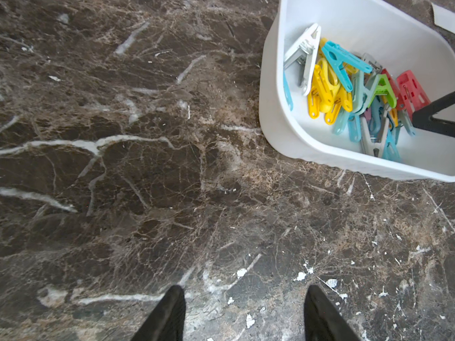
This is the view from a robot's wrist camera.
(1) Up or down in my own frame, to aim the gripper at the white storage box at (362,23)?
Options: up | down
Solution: up
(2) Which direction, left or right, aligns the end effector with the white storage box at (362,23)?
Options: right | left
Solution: right
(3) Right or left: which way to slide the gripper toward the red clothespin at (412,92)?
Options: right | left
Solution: right
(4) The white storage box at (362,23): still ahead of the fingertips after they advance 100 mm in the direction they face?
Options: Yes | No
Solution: Yes
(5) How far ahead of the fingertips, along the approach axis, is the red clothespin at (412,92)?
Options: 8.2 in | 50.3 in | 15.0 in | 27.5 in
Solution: 8.2 in
